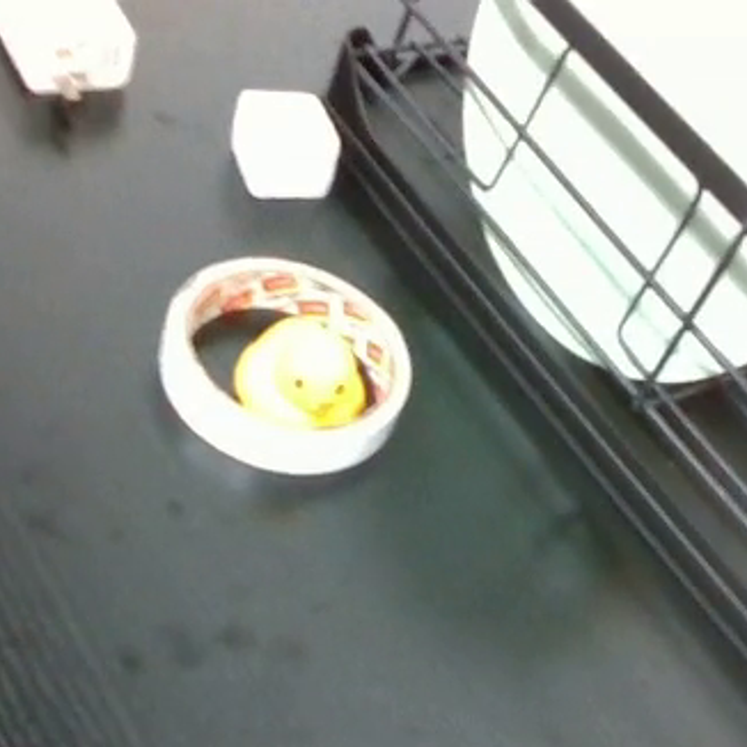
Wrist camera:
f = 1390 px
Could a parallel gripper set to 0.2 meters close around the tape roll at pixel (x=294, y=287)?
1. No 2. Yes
2
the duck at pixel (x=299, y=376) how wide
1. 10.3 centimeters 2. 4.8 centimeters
2
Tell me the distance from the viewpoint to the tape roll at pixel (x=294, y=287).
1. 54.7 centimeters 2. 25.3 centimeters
1
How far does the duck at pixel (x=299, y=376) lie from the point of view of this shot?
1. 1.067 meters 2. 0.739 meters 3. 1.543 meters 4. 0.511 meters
4
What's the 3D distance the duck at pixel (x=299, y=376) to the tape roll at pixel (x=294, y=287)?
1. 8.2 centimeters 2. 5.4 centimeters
2
